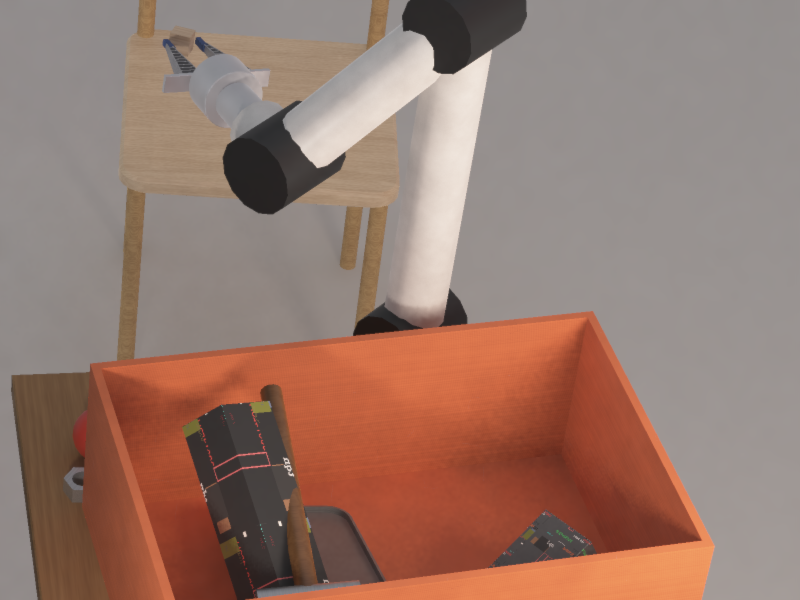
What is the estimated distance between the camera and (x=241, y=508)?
3.180 metres

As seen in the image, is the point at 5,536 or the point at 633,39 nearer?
the point at 5,536

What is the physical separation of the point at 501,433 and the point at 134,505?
578 mm

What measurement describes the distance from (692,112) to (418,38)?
8.284 feet

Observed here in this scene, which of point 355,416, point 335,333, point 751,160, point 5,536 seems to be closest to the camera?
point 355,416

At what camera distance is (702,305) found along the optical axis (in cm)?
523.2

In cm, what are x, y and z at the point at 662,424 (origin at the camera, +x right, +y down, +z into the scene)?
(44.1, 20.9, 497.1)

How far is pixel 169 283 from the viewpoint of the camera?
5.117m

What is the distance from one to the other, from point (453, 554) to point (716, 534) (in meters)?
1.406

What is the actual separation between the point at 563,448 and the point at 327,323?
153.0 cm

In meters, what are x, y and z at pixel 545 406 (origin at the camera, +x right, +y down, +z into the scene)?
(0.174, 0.127, 3.541)

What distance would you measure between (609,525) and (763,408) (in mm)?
1614

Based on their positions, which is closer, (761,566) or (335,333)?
(761,566)

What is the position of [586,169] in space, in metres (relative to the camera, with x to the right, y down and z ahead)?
(0.347, -0.243, 5.510)

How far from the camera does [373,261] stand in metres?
4.704

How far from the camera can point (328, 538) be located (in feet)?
11.214

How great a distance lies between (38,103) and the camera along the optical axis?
548.3 cm

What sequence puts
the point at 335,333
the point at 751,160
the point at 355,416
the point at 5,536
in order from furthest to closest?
the point at 751,160 → the point at 335,333 → the point at 5,536 → the point at 355,416

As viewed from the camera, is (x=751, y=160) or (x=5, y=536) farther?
(x=751, y=160)

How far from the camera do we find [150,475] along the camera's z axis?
342.8cm

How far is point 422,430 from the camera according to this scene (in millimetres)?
3508

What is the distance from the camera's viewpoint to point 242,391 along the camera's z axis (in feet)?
11.104

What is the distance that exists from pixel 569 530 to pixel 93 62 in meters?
2.525
